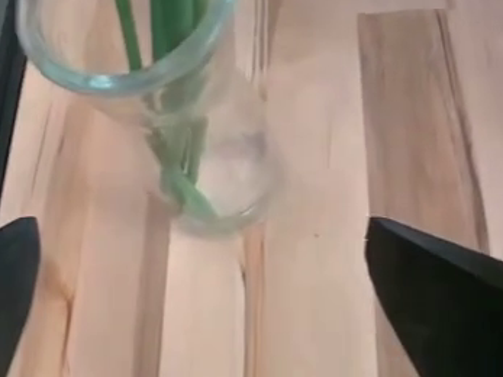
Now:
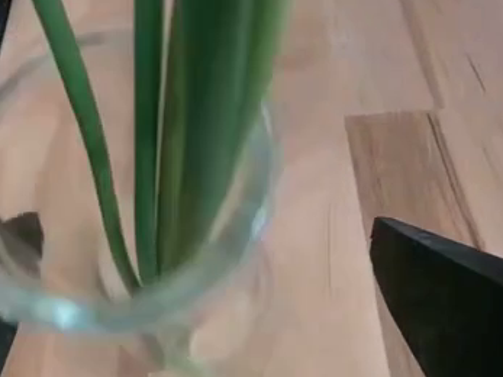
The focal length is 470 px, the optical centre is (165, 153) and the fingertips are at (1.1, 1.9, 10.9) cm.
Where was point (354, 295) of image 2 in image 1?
[350, 172]
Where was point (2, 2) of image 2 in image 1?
out of view
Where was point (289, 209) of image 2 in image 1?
[296, 97]
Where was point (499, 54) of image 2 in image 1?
out of view
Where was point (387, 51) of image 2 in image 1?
out of view
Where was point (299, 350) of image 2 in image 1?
[296, 208]
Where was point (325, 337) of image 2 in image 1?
[320, 200]
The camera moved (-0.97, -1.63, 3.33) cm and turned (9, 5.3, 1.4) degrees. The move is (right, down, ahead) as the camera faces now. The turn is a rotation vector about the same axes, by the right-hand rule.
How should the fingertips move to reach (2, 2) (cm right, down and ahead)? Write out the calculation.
Match in image 1: out of view, so can't triangulate
Depth: about 28.1 cm
Right of the camera = (x - centre x) * depth / focal length = (2 - 165) * 28.1 / 470 = -9.7 cm
Down from the camera = (y - centre y) * depth / focal length = (2 - 153) * 28.1 / 470 = -9.0 cm
From the fingertips = (right, down, depth) - fingertips = (-9.7, -9.0, 28.1) - (1.1, 1.9, 10.9) = (-10.8, -10.9, 17.2) cm
If I closed now, would that point be between the fingertips? no
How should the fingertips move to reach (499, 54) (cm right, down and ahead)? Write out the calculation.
Match in image 1: out of view, so can't triangulate
Depth: about 21.3 cm
Right of the camera: about 15.3 cm
Down from the camera: about -4.5 cm
From the fingertips = (right, down, depth) - fingertips = (15.3, -4.5, 21.3) - (1.1, 1.9, 10.9) = (14.2, -6.4, 10.4) cm
If I closed now, would that point be between the fingertips? no
